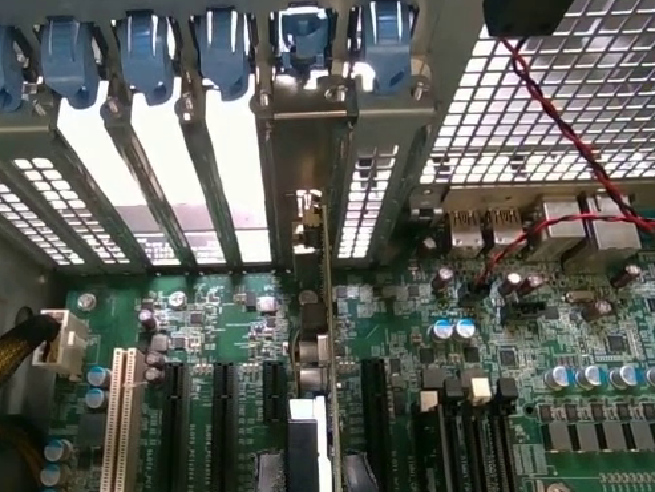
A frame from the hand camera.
(1) Quick check: how far is the green motherboard at (642, 331) from the blue clip at (223, 53), in m? No need to be exact.
Solution: roughly 0.21 m
(2) In this image, is the blue clip narrower than 0.03 m?
Solution: yes
(3) How long is the blue clip, measured along its longest visible side, in m? No need to be exact.
Solution: I'd say 0.02 m.
(4) How far off is the blue clip from whoever took this picture, in m? No need to be exact.
Solution: I'd say 0.13 m.
